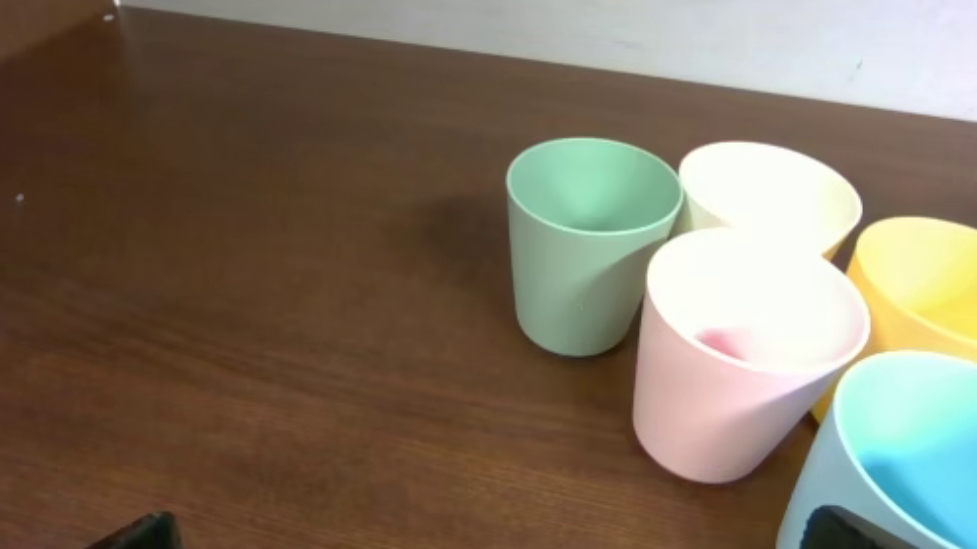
If the photo were read like a map with north at the top, which of the soft pink plastic cup located at 756,322 or the round blue plastic cup located at 954,457 would be further south?
(A) the round blue plastic cup
(B) the soft pink plastic cup
=> A
Turn the photo upside down with a half-turn. Is the soft pink plastic cup located at 756,322 then to the right or left of the green cup located at 593,188?
(A) left
(B) right
=> A
If the photo were mistakenly rotated 180 degrees and then flipped top-to-bottom, which side of centre would the soft pink plastic cup located at 756,322 be on, left or right?
(A) right
(B) left
=> B
With y measured upward from the image's bottom edge, is the y of the green cup located at 593,188 greater than the y of the soft pink plastic cup located at 756,322?
(A) no
(B) yes
=> B
If the gripper pulled the green cup located at 593,188 sideways toward itself, which way would the green cup located at 593,188 slide, right or left, from the camera's view?
(A) left
(B) right
=> A
